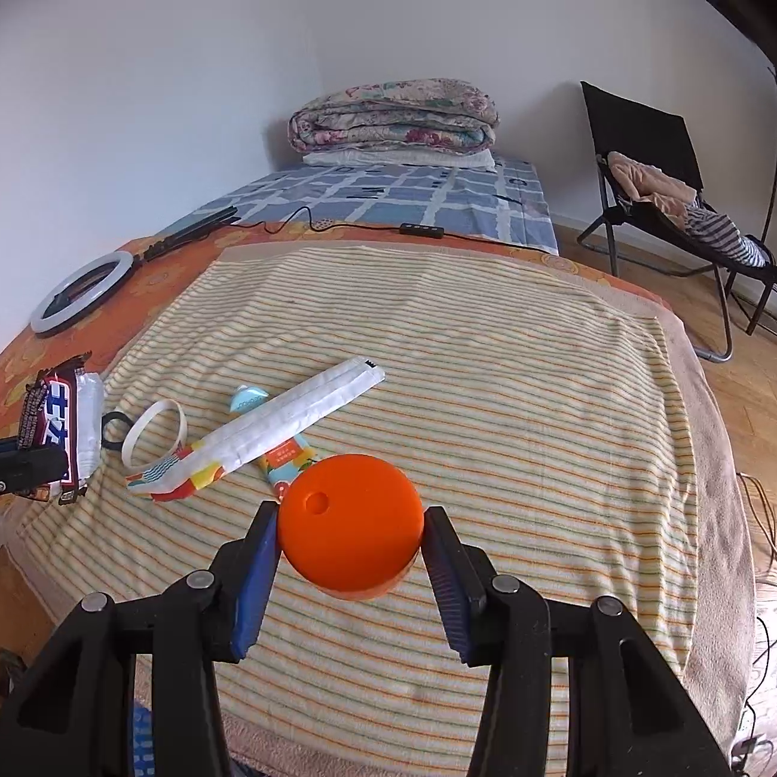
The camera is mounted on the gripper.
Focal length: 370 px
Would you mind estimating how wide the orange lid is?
43 mm
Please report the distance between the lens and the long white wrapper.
252 mm
